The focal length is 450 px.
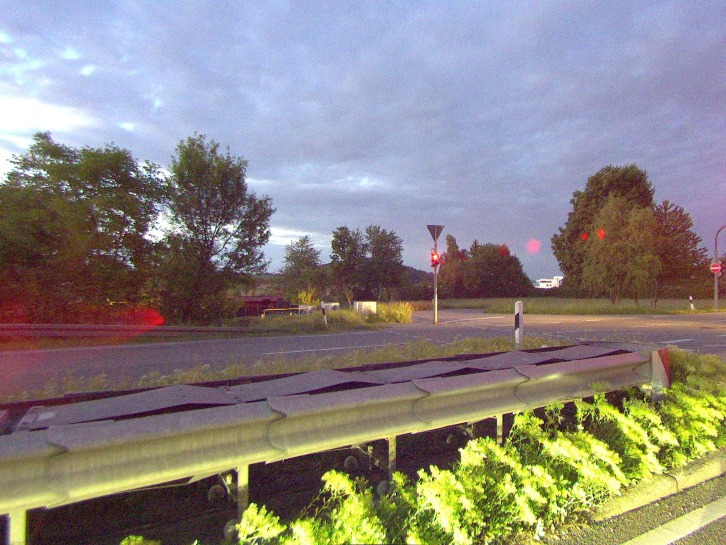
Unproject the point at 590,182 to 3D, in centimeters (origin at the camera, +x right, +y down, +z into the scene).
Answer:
(2012, -760, 3879)

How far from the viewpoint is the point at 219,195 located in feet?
54.9

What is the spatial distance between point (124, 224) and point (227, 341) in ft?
18.2

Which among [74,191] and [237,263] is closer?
[74,191]

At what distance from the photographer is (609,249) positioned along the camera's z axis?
1292 inches

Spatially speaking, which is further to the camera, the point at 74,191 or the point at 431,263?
the point at 431,263

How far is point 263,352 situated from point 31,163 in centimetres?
1163

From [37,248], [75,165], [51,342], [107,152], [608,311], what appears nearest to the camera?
[51,342]

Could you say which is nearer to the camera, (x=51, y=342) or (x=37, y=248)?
(x=51, y=342)

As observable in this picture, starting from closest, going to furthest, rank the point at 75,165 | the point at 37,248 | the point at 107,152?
1. the point at 107,152
2. the point at 75,165
3. the point at 37,248

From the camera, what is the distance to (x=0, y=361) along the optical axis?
31.5 ft

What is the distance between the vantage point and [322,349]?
11.0 meters

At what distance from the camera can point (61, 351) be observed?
11246 millimetres

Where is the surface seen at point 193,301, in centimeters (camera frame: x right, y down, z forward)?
(-637, 105, 1706)

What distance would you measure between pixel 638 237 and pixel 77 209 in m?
33.9

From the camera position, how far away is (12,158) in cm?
1523

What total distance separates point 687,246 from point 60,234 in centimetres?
4020

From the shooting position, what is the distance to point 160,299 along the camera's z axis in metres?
16.4

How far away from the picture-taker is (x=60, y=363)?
938 cm

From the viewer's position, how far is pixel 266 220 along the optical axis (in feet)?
59.7

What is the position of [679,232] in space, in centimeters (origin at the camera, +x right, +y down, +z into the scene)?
(2539, -305, 3491)

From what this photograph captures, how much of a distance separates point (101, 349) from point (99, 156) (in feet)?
22.5

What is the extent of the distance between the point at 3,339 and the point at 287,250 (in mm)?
61791
